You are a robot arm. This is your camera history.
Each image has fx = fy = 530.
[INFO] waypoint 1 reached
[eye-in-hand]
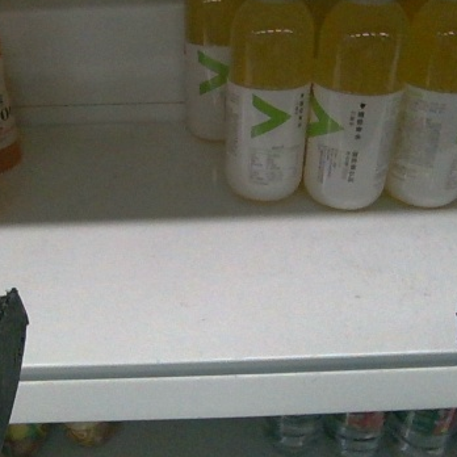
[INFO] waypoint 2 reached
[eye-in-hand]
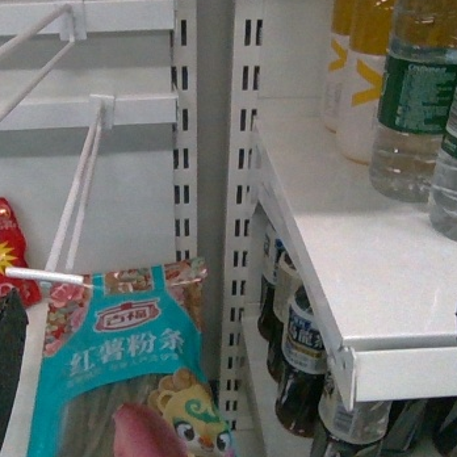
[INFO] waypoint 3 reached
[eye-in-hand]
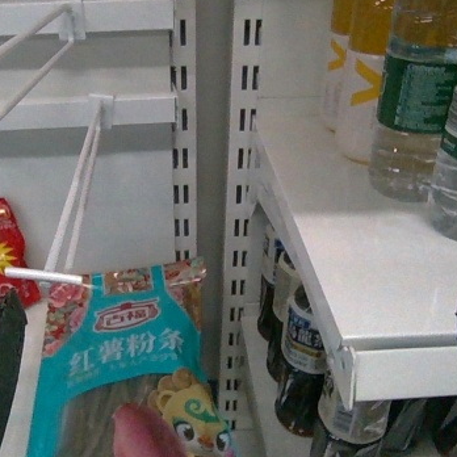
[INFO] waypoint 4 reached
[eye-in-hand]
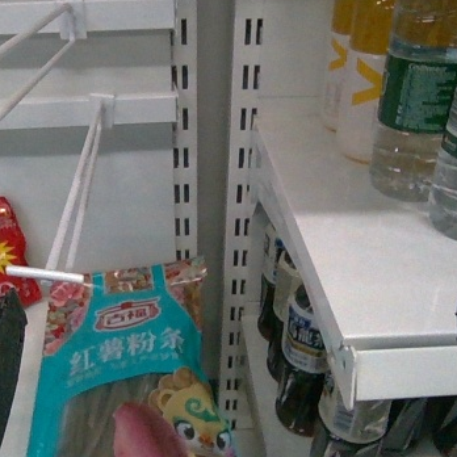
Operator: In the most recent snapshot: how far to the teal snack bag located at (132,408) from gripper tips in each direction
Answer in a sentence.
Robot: Go 61 millimetres to the left, 342 millimetres down and 243 millimetres forward.
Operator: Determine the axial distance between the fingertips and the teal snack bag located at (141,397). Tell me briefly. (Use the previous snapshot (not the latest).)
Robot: 255 millimetres more.
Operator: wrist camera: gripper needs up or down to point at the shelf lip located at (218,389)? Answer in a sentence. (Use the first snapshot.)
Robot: Go down.
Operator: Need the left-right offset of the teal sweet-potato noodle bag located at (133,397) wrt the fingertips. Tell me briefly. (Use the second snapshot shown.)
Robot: About 61 millimetres to the left, I think.
